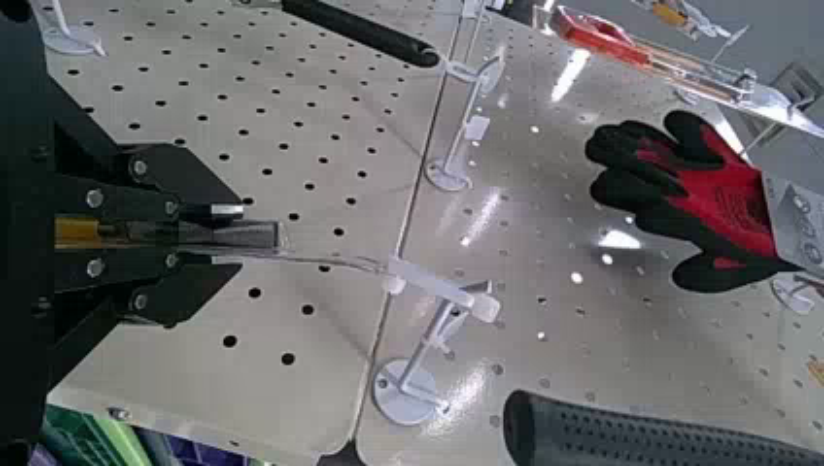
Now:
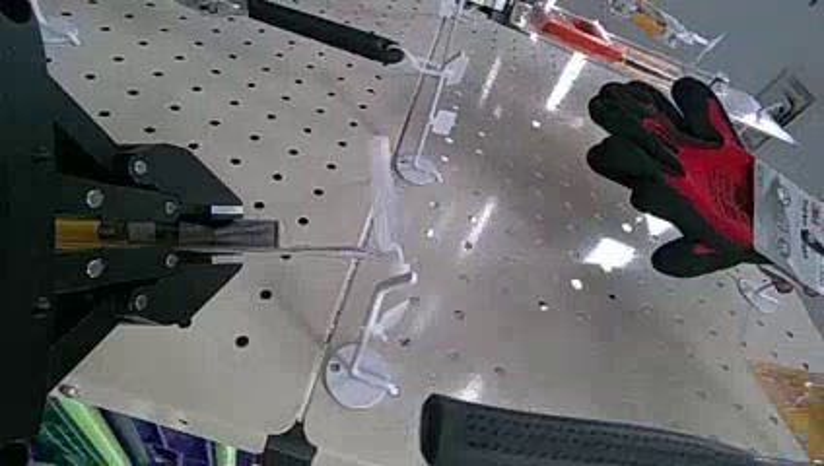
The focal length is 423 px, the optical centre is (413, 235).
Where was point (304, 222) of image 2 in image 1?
[339, 232]
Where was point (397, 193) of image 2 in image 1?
[428, 200]
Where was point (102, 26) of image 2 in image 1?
[124, 35]
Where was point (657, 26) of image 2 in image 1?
[679, 17]
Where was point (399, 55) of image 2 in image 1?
[435, 59]
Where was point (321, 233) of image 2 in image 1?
[358, 245]
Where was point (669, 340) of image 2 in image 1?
[707, 345]
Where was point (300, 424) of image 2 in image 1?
[351, 443]
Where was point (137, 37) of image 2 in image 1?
[160, 46]
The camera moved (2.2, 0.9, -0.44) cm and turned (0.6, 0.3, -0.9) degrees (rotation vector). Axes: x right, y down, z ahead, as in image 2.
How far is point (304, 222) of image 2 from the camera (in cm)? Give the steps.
Same point in image 1: (339, 232)
Lens distortion: small
Corrected for the turn = (339, 232) rotated by (-0.6, -0.3, 0.9) degrees = (337, 235)
Disparity in x = 337 − 304 = 33 px
Pixels from centre = 337 − 413 = -76 px
Depth = (focal length × move right − pixels from centre × move ahead) ÷ disparity = (423 × 2.2 − (-76) × (-0.44)) ÷ 33 = (930.6 − 33.44) ÷ 33 = 897.16 ÷ 33 = 27.2 cm
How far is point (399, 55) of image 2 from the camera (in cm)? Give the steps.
Same point in image 1: (435, 59)
Lens distortion: small
Corrected for the turn = (435, 59) rotated by (-0.6, -0.3, 0.9) degrees = (435, 65)
Disparity in x = 435 − 399 = 36 px
Pixels from centre = 435 − 413 = 22 px
Depth = (focal length × move right − pixels from centre × move ahead) ÷ disparity = (423 × 2.2 − 22 × (-0.44)) ÷ 36 = (930.6 − (-9.68)) ÷ 36 = 940.28 ÷ 36 = 26.1 cm
